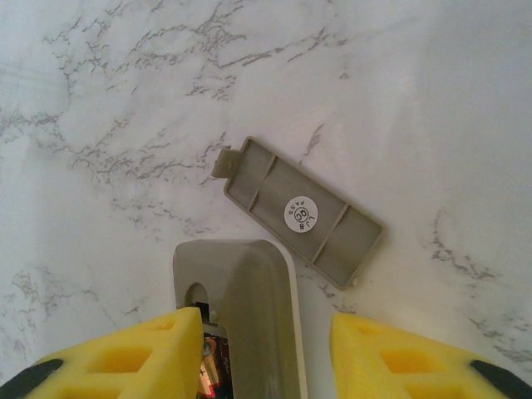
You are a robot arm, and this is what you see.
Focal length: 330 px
> What distance lies between the tan battery cover at (303, 213) and the tips of the gripper? Use a full sentence.
The fingertips are 1.4 inches from the tan battery cover at (303, 213).
> Report fingertip-to-remote control at (250, 308) range. Tell me briefly.
I'd put it at 0.3 inches.
